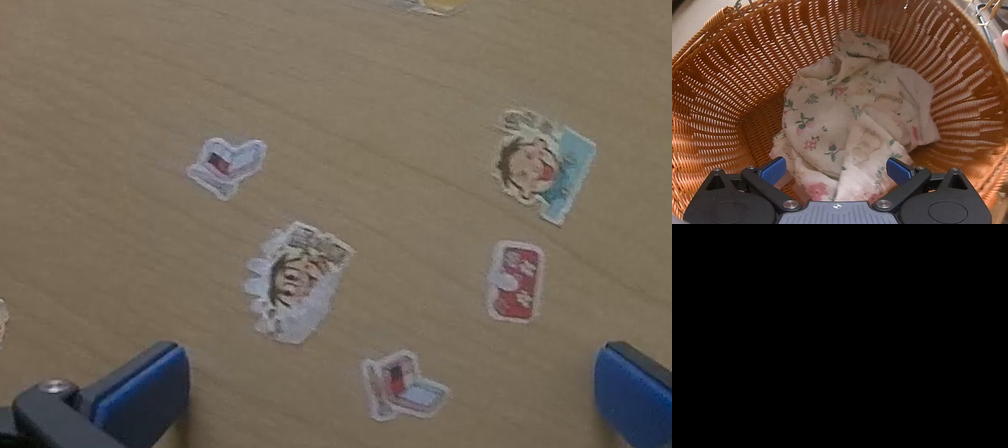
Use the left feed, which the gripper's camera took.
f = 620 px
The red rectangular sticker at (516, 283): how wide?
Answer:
~1.5 centimetres.
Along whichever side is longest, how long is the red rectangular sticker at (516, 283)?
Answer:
~2.1 centimetres.
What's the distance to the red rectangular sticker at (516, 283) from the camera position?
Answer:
~15.7 centimetres.
